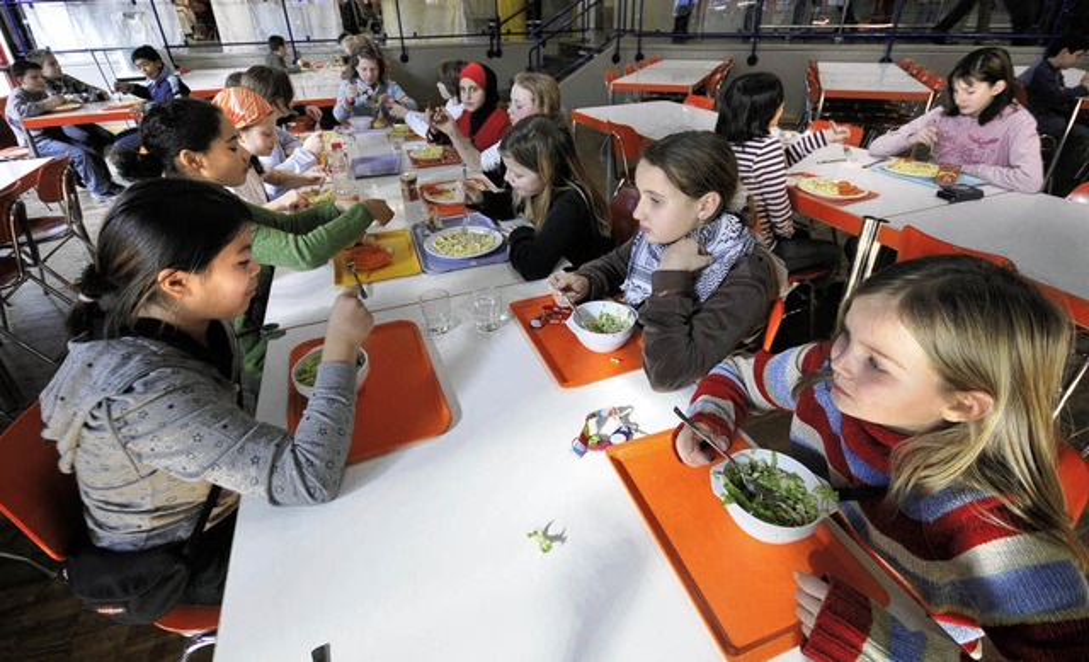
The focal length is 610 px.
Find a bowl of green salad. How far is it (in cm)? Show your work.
Location: (780, 499)
Edges: (712, 472), (824, 514)
Size in pixels = √((824 − 712)² + (514 − 472)²) = 120 px
True size ≈ 15.3 cm
Distance = focal length × true size / size in pixels = 610 × 15.3 / 120 = 77.8 cm
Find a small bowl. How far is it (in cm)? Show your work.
Location: (761, 525)
Edges: (713, 467), (819, 525)
Size in pixels = √((819 − 713)² + (525 − 467)²) = 121 px
True size ≈ 14.6 cm
Distance = focal length × true size / size in pixels = 610 × 14.6 / 121 = 73.6 cm
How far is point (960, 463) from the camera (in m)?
0.715
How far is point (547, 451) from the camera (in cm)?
89.8
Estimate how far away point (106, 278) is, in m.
0.850
